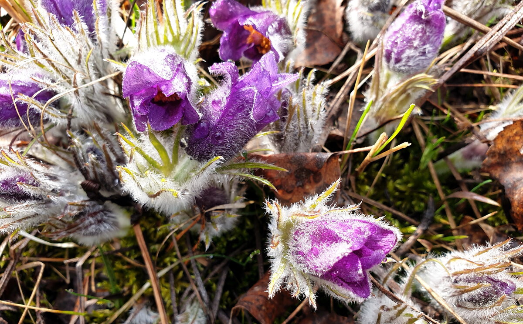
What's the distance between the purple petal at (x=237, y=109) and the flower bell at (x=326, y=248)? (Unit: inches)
2 in
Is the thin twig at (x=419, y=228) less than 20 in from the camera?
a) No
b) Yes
b)
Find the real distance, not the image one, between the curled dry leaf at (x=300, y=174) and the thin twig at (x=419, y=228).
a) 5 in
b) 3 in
b)
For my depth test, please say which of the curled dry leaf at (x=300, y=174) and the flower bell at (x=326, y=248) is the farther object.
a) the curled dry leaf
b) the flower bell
a)
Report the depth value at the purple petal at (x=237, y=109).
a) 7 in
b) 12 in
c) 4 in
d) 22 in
a)
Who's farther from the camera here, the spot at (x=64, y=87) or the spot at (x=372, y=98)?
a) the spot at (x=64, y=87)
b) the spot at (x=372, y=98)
b)
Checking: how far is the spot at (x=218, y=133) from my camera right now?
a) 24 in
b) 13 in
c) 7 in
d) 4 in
c)
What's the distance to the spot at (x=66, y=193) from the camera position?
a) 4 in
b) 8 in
b)
